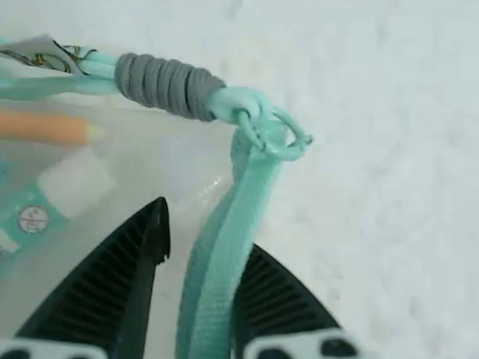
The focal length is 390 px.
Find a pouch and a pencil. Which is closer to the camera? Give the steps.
Pouch: at (215, 270), depth ≈ 10.5 cm
Pencil: at (5, 122), depth ≈ 15.6 cm
Depths: 10.5 < 15.6
Closer: pouch
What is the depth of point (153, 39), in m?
0.17
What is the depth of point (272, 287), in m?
0.10
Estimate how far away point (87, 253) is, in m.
0.16
